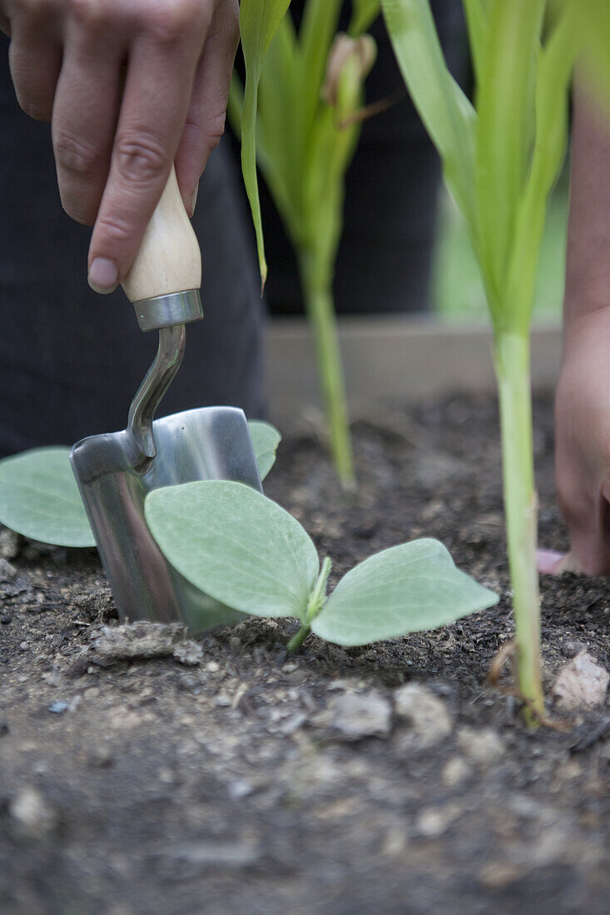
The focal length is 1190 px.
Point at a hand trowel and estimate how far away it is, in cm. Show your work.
Position in the image: (161, 437)
Edge pixels: (154, 620), (172, 166)
Apparent size = √((172 − 154)² + (620 − 166)²) = 454 px
True size ≈ 16.6 cm
Distance = focal length × true size ÷ apparent size = 1190 × 16.6 ÷ 454 = 43.5 cm
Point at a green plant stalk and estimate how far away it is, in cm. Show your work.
Position in the image: (519, 509)
Edge pixels: (511, 333), (533, 723)
Apparent size = √((533 − 511)² + (723 − 333)²) = 391 px
True size ≈ 12.2 cm
Distance = focal length × true size ÷ apparent size = 1190 × 12.2 ÷ 391 = 37.1 cm
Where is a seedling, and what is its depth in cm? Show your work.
Position in the image: (293, 571)
Edge pixels: (147, 521), (497, 601)
Apparent size = √((497 − 147)² + (601 − 521)²) = 359 px
True size ≈ 11.7 cm
Distance = focal length × true size ÷ apparent size = 1190 × 11.7 ÷ 359 = 38.8 cm
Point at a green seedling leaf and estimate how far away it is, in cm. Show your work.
Position in the image: (399, 595)
Edge pixels: (313, 620), (469, 577)
Apparent size = √((469 − 313)² + (620 − 577)²) = 162 px
True size ≈ 5.1 cm
Distance = focal length × true size ÷ apparent size = 1190 × 5.1 ÷ 162 = 37.5 cm
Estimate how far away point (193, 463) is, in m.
0.456
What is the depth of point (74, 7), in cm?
37.4
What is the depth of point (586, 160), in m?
0.503
